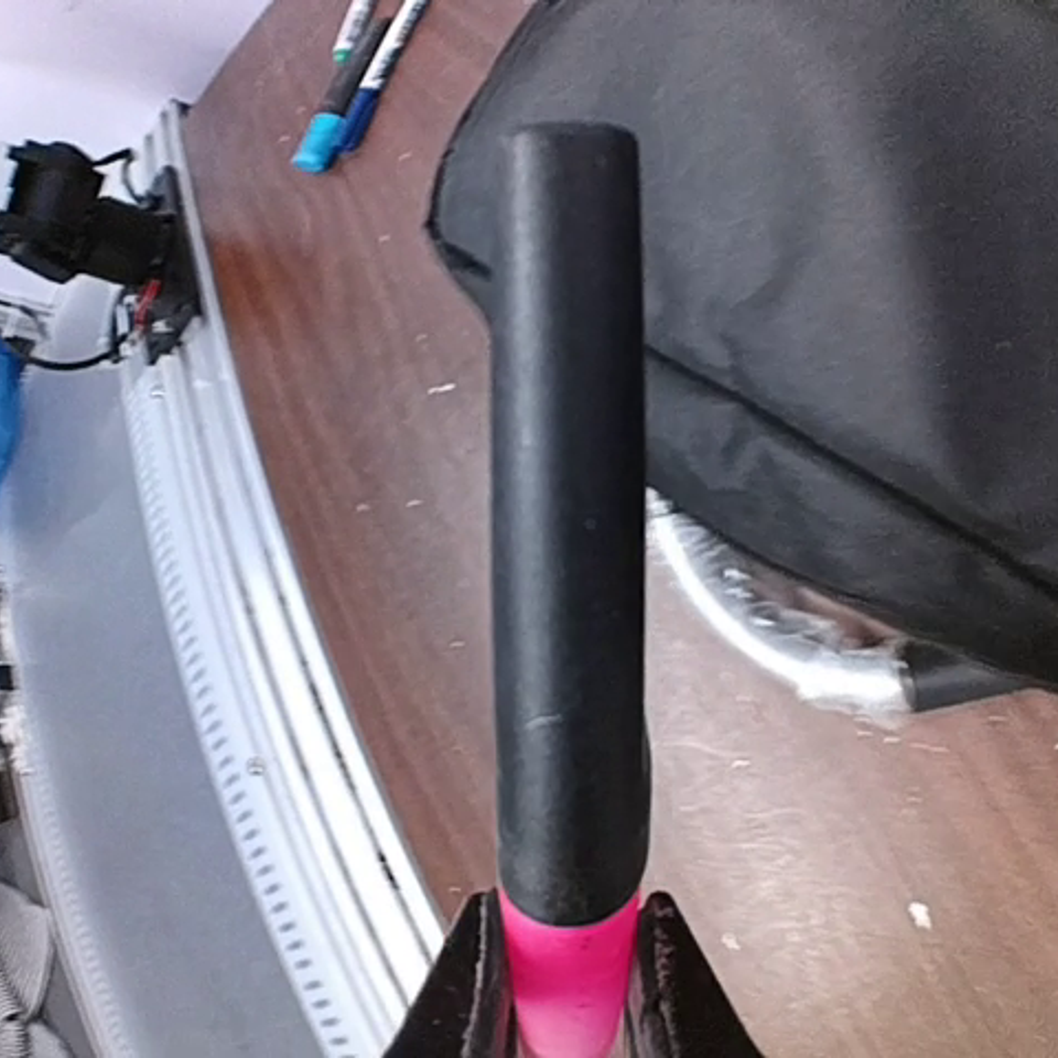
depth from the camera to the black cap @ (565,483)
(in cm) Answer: Around 5.9 cm.
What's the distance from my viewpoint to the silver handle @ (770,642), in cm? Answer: About 22.5 cm.
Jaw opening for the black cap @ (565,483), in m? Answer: 0.012 m
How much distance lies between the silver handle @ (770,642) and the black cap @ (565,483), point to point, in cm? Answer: About 18.2 cm apart.
